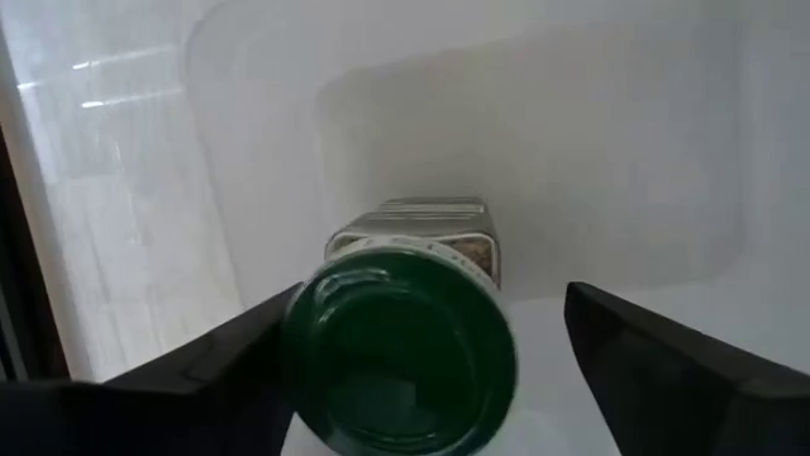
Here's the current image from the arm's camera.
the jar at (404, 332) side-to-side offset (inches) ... left by 0.4
